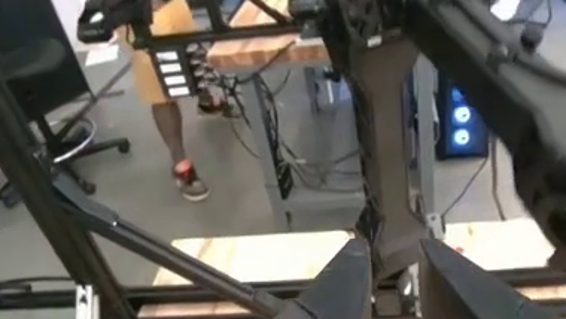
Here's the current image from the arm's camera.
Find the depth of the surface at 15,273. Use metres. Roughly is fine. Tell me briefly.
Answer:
I'd estimate 2.2 m.
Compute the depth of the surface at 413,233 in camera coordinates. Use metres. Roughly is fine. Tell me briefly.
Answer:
Maybe 0.5 m.
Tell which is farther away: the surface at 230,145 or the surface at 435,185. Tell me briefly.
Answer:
Looks like the surface at 230,145.
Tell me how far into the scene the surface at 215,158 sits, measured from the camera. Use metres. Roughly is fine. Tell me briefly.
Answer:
The depth is 2.6 m.
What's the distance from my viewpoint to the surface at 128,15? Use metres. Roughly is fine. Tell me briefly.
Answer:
Approximately 1.6 m.
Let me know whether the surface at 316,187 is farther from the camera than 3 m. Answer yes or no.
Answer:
No.
